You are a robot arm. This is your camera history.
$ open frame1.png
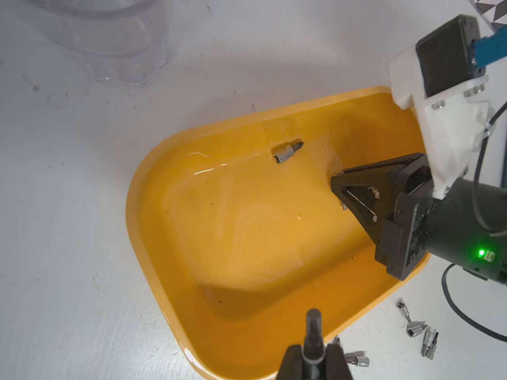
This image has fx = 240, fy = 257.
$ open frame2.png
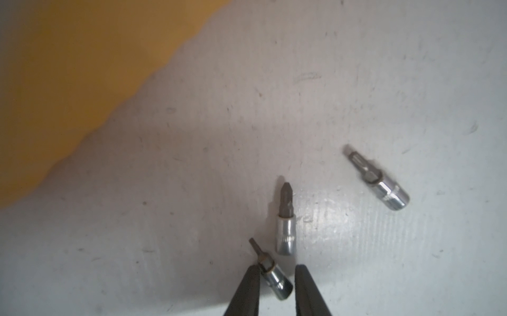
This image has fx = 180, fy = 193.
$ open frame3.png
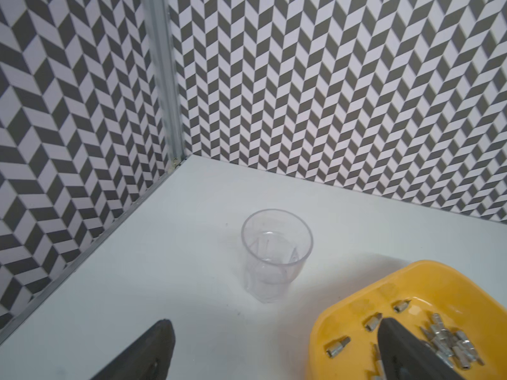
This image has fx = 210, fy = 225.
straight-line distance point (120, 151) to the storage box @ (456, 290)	56 centimetres
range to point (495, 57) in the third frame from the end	11 centimetres
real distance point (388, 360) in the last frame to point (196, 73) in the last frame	51 centimetres
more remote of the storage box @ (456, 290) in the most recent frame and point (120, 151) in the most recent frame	Point (120, 151) in the most recent frame
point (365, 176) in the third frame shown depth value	51 centimetres
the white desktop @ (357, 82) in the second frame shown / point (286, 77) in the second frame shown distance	4 centimetres
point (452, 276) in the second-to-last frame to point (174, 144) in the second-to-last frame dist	19 centimetres
